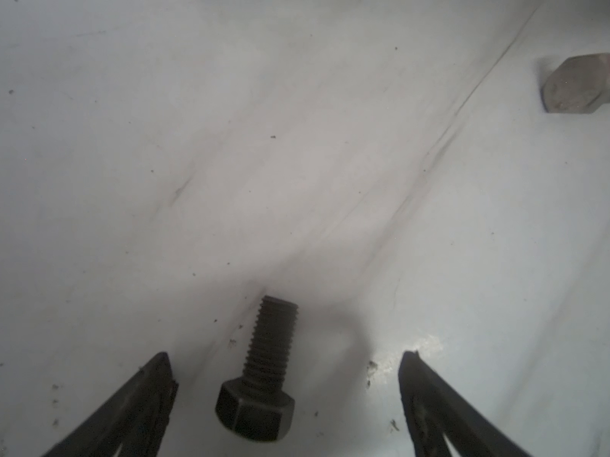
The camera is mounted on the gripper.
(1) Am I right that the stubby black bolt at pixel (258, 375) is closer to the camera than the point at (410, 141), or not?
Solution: Yep
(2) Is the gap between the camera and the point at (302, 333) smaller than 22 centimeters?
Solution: Yep
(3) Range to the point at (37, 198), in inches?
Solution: About 3.5 inches
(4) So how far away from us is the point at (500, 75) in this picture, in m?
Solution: About 0.134 meters
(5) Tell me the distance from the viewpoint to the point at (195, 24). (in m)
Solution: About 0.106 meters
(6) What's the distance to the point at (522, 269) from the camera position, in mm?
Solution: About 127 millimeters
